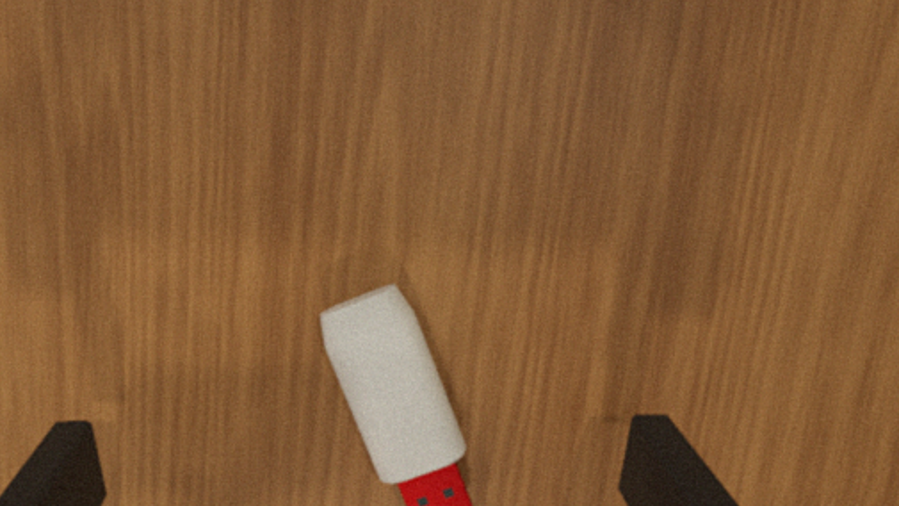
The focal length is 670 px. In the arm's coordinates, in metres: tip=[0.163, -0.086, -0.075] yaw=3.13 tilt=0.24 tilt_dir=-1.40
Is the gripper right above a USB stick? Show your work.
USB stick: pixel (399, 403)
Going straight down, the gripper lands at: (364, 440)
Error right in the image ≈ 0.007 m
Error up in the image ≈ 0.008 m
Image right, in the arm's axes = (cos(yaw), sin(yaw)) = (cos(3.13), sin(3.13)) = (-1.000, 0.012)
Image up, in the arm's axes = (-sin(yaw), cos(yaw)) = (-0.012, -1.000)
Move = error right · image right + error up · image up = 0.007 · (-1.000, 0.012) + 0.008 · (-0.012, -1.000) = (-0.007, -0.008) m
Goal = tip + move = (0.163, -0.086) + (-0.007, -0.008) = (0.156, -0.094) m
Length of the move = √((-0.007)² + (-0.008)²) = 0.011 m
Lined up (within 0.02 m)? 0.011 < 0.02, so yes
